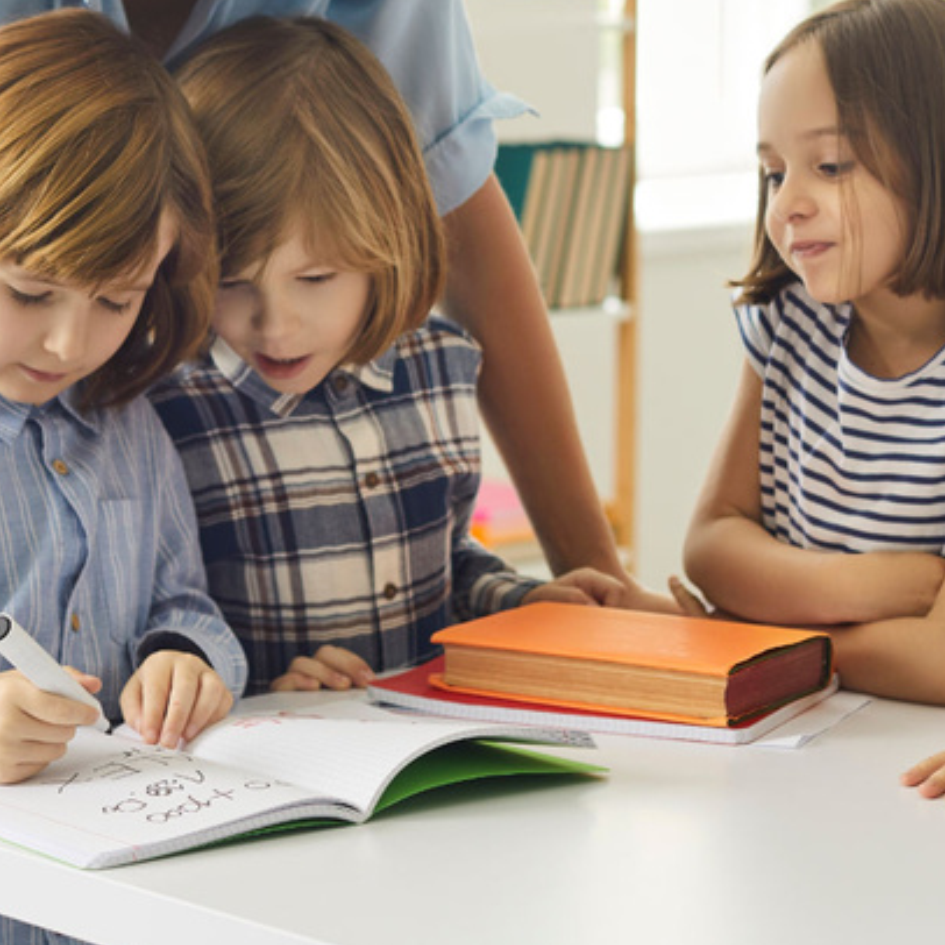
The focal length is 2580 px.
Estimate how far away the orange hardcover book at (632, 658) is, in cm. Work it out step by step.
Edges: (432, 638), (830, 683)
Physical span ≈ 24.4 cm
Apparent span = sqrt((830 - 432)^2 + (683 - 638)^2) = 401 px
Distance = focal length * physical span / apparent span = 2580 * 24.4 / 401 = 157.0 cm
